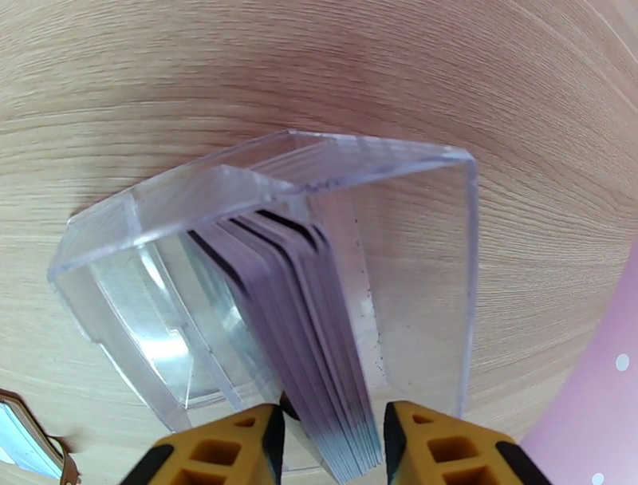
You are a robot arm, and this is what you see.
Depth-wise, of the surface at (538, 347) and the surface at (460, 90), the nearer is the surface at (460, 90).
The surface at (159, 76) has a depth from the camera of 8.6 centimeters.
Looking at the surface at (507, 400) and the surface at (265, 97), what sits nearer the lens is the surface at (265, 97).
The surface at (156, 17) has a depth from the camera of 7.6 centimeters.
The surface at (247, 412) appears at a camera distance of 8.0 centimeters.
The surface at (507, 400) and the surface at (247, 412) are 26.2 centimeters apart.
